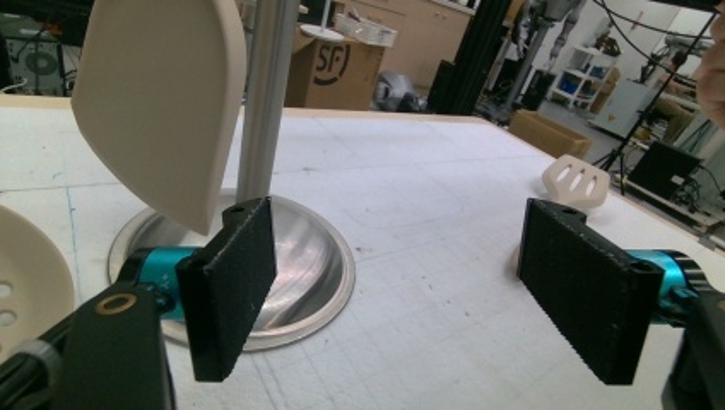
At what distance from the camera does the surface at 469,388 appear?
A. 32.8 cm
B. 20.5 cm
B
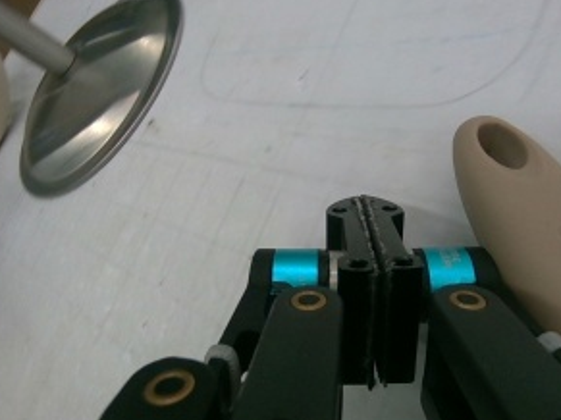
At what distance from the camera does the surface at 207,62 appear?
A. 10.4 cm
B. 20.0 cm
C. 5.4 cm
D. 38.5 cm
B
